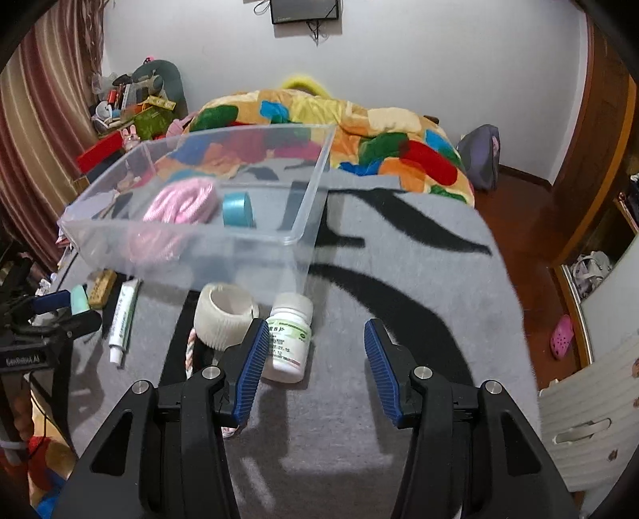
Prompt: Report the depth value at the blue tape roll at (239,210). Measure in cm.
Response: It's about 18.2 cm away.

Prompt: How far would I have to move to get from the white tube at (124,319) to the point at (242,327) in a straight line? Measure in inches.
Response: 4.5 in

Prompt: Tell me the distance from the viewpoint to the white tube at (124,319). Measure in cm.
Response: I'd estimate 15.0 cm.

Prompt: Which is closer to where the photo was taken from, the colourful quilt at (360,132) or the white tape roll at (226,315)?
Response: Should be the white tape roll.

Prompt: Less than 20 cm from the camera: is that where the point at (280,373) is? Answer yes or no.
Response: Yes

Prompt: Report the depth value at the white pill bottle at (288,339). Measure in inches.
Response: I'd estimate 4.9 in.

